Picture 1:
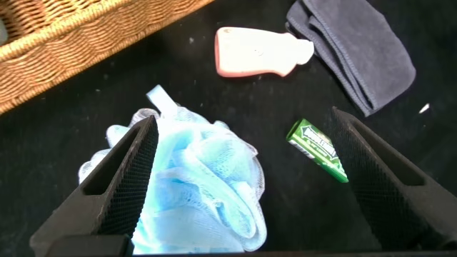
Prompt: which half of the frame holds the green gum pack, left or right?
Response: right

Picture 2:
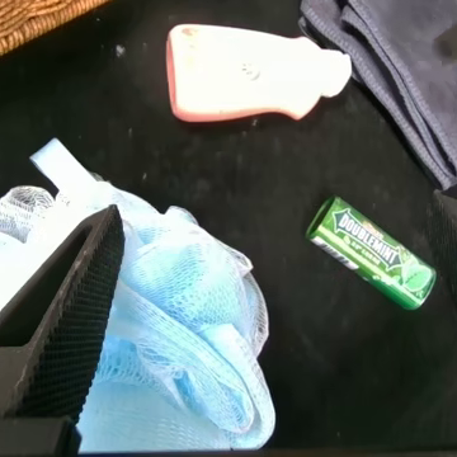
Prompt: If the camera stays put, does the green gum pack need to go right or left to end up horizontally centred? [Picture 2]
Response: left

